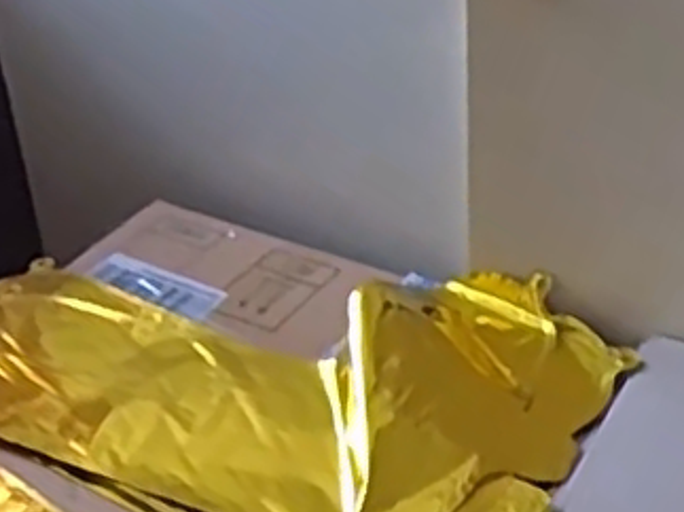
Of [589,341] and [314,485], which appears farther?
[589,341]

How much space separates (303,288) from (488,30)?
0.224 meters

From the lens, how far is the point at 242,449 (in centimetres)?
66.6

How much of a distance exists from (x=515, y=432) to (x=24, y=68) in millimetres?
694

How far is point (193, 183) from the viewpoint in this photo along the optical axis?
4.225ft

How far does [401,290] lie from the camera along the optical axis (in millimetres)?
803

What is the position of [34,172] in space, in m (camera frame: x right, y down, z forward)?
(-0.305, -0.084, 1.212)

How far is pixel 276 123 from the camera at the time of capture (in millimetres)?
1310

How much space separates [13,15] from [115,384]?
53.4 cm

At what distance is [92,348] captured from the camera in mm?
766

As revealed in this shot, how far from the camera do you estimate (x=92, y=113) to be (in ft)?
4.019

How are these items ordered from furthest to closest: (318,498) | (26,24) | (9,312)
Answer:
(26,24)
(9,312)
(318,498)

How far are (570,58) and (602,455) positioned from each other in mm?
226

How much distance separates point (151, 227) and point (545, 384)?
0.323 metres

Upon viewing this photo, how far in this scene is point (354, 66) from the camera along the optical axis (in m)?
1.324

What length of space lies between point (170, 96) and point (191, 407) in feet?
2.030

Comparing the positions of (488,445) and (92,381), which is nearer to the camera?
(488,445)

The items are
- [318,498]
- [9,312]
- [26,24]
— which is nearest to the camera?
[318,498]

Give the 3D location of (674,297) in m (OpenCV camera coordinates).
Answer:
(0.206, 0.026, 0.732)

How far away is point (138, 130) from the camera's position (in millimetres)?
1248

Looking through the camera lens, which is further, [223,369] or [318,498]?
[223,369]

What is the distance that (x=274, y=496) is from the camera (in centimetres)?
63.8

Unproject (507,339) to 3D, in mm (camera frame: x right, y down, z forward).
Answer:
(103, 52, 747)
